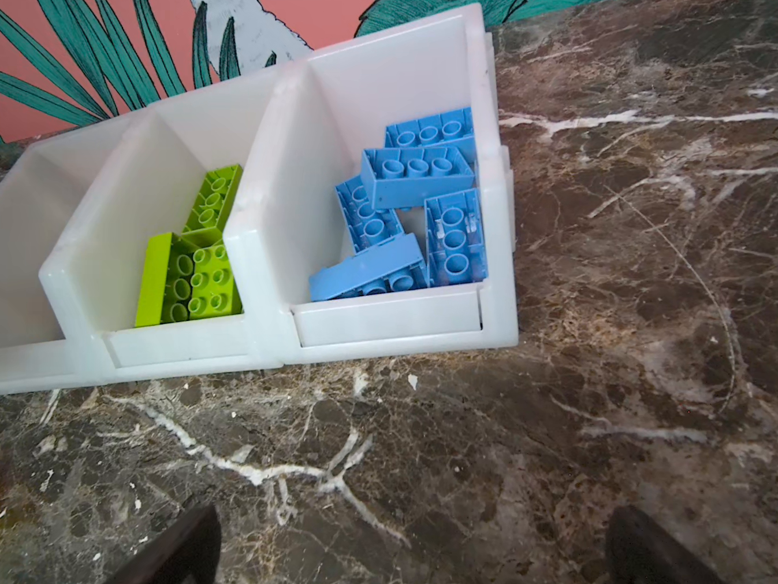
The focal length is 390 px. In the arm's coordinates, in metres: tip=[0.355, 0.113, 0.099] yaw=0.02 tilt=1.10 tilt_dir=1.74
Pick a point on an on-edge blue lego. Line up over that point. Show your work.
On-edge blue lego: pixel (389, 267)
Going straight down, the gripper lands at: (464, 555)
Error right in the picture ~ -0.022 m
Error up in the picture ~ 0.119 m
Picture right, in the arm's axes = (cos(yaw), sin(yaw)) = (cos(0.02), sin(0.02)) = (1.000, 0.020)
Picture up, in the arm's axes = (-sin(yaw), cos(yaw)) = (-0.020, 1.000)
Move = error right * picture right + error up * picture up = -0.022 * (1.000, 0.020) + 0.119 * (-0.020, 1.000) = (-0.024, 0.119) m
New position = tip + move = (0.355, 0.113) + (-0.024, 0.119) = (0.331, 0.232) m
Distance to move = sqrt((-0.024)**2 + 0.119**2) = 0.121 m
Lined up already (within 0.02 m)? 0.121 >= 0.02, so no
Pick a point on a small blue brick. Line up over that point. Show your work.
Small blue brick: pixel (439, 129)
Going straight down, the gripper lands at: (464, 555)
Error right in the picture ~ 0.010 m, ignoring height (the point only appears left of the landing spot because of the viewpoint)
Error up in the picture ~ 0.235 m
Picture right, in the arm's axes = (cos(yaw), sin(yaw)) = (cos(0.02), sin(0.02)) = (1.000, 0.020)
Picture up, in the arm's axes = (-sin(yaw), cos(yaw)) = (-0.020, 1.000)
Move = error right * picture right + error up * picture up = 0.010 * (1.000, 0.020) + 0.235 * (-0.020, 1.000) = (0.005, 0.235) m
New position = tip + move = (0.355, 0.113) + (0.005, 0.235) = (0.360, 0.348) m
Distance to move = sqrt(0.005**2 + 0.235**2) = 0.235 m
Lined up already (within 0.02 m)? 0.235 >= 0.02, so no
